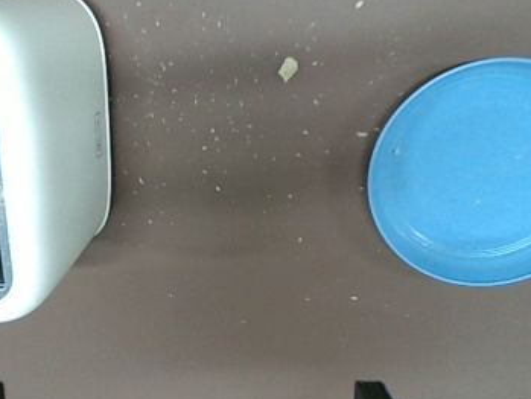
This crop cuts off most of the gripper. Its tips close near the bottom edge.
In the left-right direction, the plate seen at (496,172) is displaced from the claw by 24.4 centimetres right.
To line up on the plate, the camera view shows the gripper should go up.
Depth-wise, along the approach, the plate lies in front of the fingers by 33.6 centimetres.
